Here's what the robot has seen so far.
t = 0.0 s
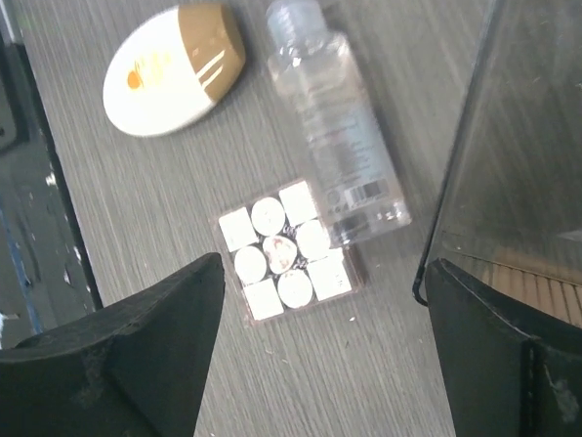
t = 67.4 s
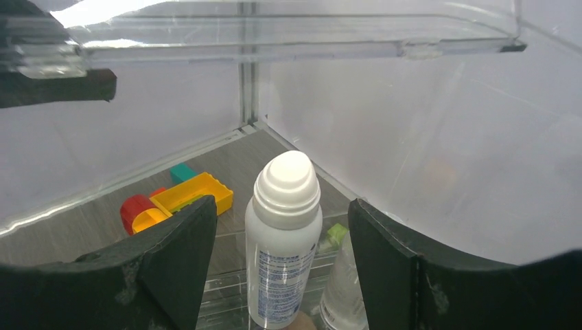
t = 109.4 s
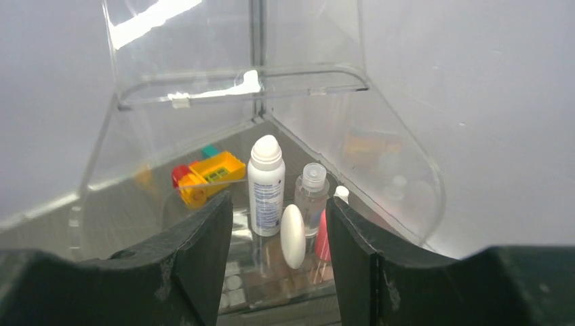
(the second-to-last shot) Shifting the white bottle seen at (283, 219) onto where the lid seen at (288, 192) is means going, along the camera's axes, 0.2 cm right, 1.3 cm up and 0.4 cm back.
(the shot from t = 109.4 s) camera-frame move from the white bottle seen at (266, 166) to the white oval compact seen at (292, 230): 2.8 cm right, 7.0 cm down and 0.3 cm forward
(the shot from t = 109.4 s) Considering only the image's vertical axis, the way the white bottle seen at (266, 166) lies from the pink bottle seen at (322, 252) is up.
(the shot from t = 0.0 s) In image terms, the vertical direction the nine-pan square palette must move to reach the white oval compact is up.
